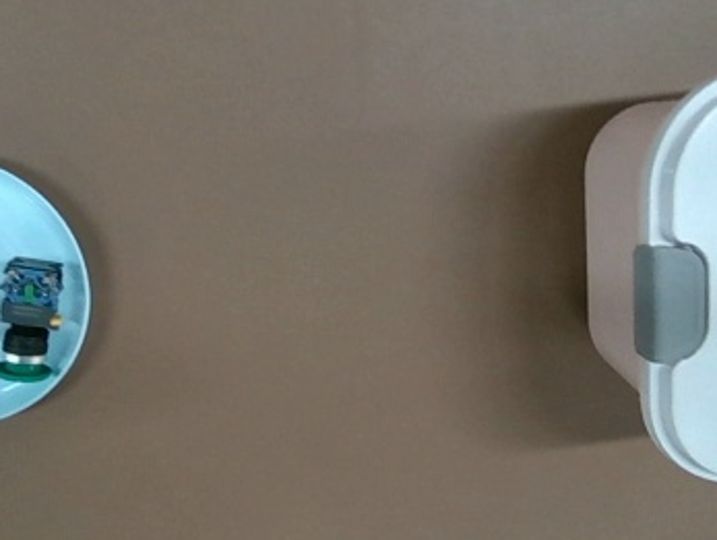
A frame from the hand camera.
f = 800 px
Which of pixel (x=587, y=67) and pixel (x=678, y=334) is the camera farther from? My answer is pixel (x=587, y=67).
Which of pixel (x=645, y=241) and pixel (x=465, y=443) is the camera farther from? My answer is pixel (x=465, y=443).
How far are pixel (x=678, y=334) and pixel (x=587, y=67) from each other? Roughly 0.211 meters.
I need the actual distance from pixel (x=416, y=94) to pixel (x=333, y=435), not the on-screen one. Straight line: 0.250 meters.
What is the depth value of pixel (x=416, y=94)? Maybe 0.543 meters.
